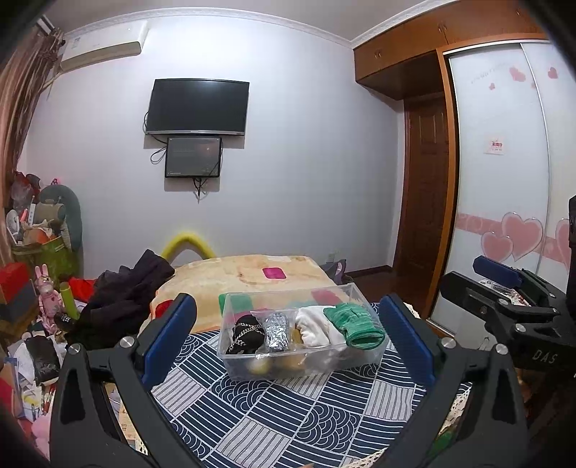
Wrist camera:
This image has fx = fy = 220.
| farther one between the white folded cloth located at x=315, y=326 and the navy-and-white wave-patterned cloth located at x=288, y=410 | white folded cloth |
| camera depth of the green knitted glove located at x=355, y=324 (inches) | 11.7 |
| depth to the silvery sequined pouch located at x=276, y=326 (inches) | 11.6 |
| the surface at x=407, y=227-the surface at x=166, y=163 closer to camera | surface at x=166, y=163 |
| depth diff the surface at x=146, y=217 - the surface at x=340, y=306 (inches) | 39.6 |
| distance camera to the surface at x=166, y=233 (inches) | 57.1 |
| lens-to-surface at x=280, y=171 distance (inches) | 66.7 |
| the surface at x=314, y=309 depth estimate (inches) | 14.0 |
